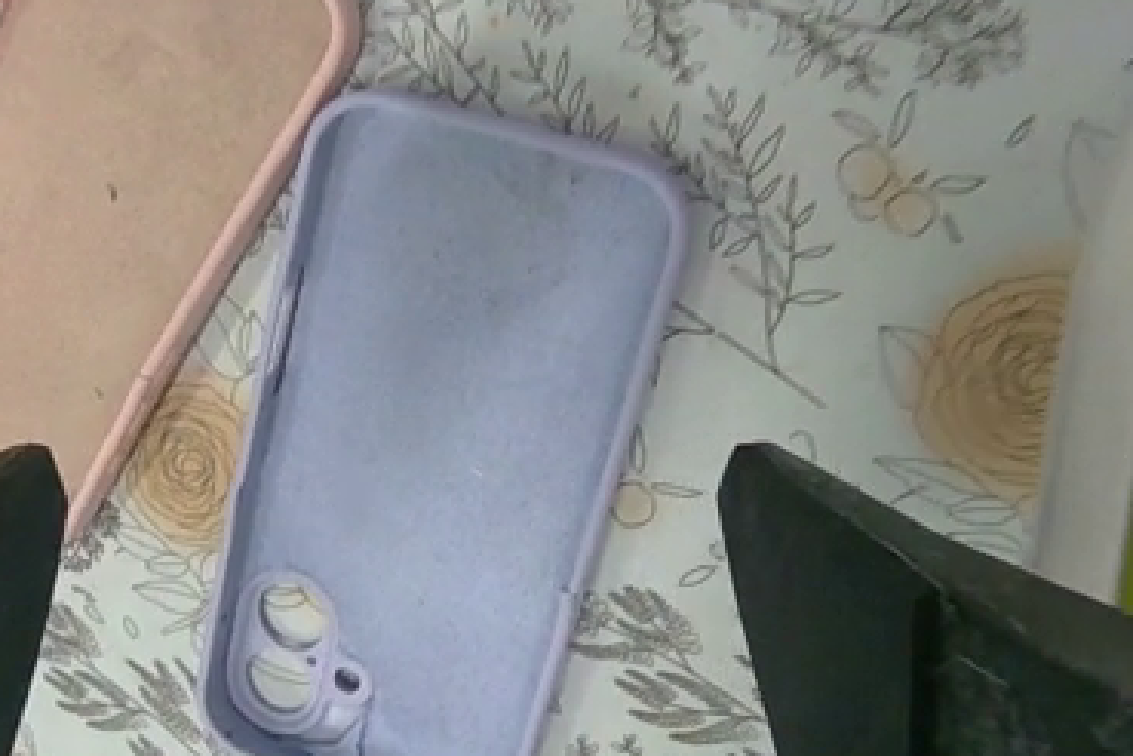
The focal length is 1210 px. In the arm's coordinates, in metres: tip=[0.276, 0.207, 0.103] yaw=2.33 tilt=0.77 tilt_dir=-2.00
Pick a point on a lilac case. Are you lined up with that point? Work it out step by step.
Lilac case: at (477, 281)
Where the gripper would land if it went straight down: (554, 345)
Error right in the picture: about -0.016 m
Error up in the picture: about 0.012 m
Picture right, in the arm's axes = (cos(yaw), sin(yaw)) = (cos(2.33), sin(2.33)) = (-0.688, 0.725)
Picture up, in the arm's axes = (-sin(yaw), cos(yaw)) = (-0.725, -0.688)
Move = error right * picture right + error up * picture up = -0.016 * (-0.688, 0.725) + 0.012 * (-0.725, -0.688) = (0.002, -0.020) m
Goal = tip + move = (0.276, 0.207) + (0.002, -0.020) = (0.278, 0.187) m
Length of the move = sqrt(0.002^2 + (-0.020)^2) = 0.02010 m
Lined up (within 0.02 m)? 0.02010 >= 0.02, so no
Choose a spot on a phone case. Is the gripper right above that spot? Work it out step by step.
Phone case: at (148, 56)
Where the gripper would land if it went straight down: (554, 345)
Error right in the picture: about -0.086 m
Error up in the picture: about 0.058 m
Picture right, in the arm's axes = (cos(yaw), sin(yaw)) = (cos(2.33), sin(2.33)) = (-0.688, 0.725)
Picture up, in the arm's axes = (-sin(yaw), cos(yaw)) = (-0.725, -0.688)
Move = error right * picture right + error up * picture up = -0.086 * (-0.688, 0.725) + 0.058 * (-0.725, -0.688) = (0.017, -0.102) m
Goal = tip + move = (0.276, 0.207) + (0.017, -0.102) = (0.293, 0.105) m
Length of the move = sqrt(0.017^2 + (-0.102)^2) = 0.103 m
Lined up (within 0.02 m)? 0.103 >= 0.02, so no
